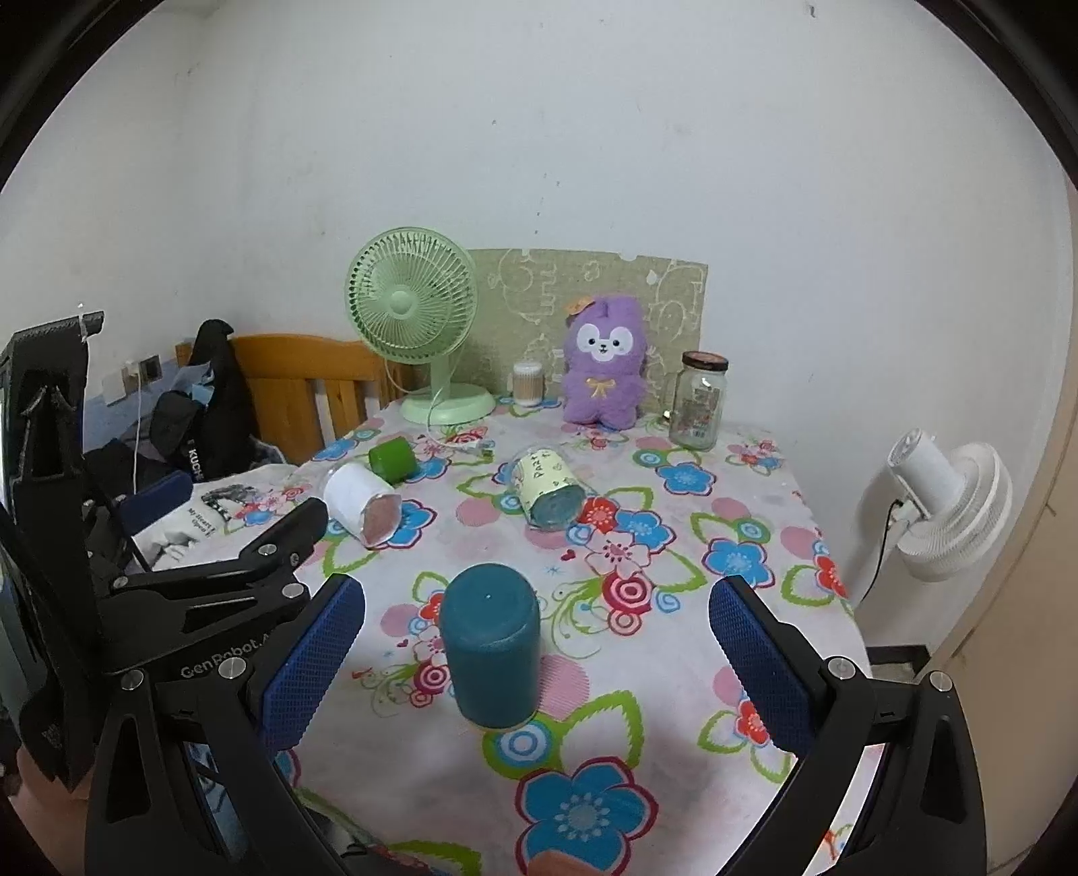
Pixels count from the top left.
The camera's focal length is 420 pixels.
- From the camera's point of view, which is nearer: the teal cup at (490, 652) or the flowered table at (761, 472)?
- the teal cup
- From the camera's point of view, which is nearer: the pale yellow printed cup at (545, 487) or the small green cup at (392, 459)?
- the pale yellow printed cup
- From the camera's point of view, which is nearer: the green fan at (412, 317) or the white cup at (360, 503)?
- the white cup
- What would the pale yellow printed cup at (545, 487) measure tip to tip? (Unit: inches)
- 3.6 in
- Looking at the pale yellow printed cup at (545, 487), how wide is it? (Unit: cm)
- 6.3 cm
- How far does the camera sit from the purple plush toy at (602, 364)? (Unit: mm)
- 638 mm
